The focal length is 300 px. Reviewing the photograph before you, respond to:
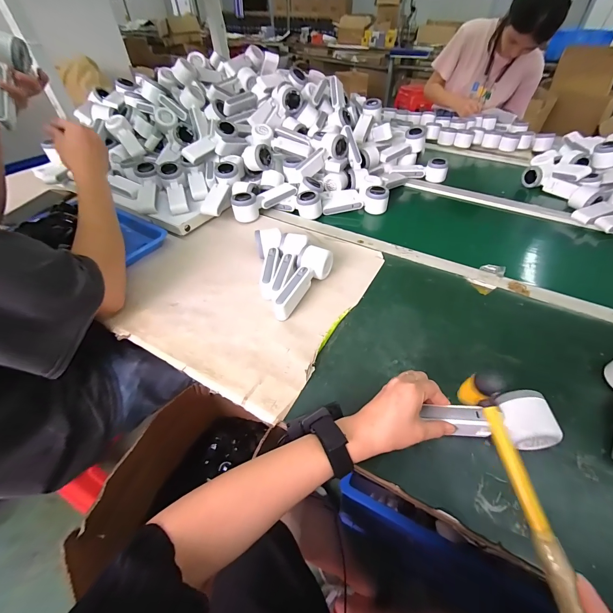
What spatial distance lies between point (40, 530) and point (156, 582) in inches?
40.96

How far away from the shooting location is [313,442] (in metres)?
0.312

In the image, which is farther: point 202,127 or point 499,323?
point 202,127

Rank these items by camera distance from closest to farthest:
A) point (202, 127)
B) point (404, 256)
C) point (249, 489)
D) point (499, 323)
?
1. point (249, 489)
2. point (499, 323)
3. point (404, 256)
4. point (202, 127)

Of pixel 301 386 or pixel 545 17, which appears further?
pixel 545 17

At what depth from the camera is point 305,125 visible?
2.879ft

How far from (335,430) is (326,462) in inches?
1.23

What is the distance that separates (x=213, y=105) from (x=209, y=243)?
46.2 cm

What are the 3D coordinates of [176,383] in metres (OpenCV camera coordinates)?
(-0.298, 0.178, 0.710)

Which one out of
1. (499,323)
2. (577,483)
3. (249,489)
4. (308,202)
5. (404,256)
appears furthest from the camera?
(308,202)

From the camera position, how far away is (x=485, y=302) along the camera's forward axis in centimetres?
51.6

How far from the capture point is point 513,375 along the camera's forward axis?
16.49 inches

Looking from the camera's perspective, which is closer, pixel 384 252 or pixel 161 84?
pixel 384 252

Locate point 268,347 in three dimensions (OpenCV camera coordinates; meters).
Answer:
(-0.059, 0.066, 0.479)

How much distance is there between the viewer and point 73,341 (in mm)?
462

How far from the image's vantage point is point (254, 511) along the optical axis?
0.273 meters

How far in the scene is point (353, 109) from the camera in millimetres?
915

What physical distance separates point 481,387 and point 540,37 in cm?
148.7

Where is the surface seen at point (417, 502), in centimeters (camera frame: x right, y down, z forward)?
(12.6, 21.9, 32.8)

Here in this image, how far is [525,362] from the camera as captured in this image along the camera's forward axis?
430 mm

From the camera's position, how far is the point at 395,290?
554 millimetres

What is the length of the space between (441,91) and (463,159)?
556 mm

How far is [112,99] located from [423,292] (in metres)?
1.079
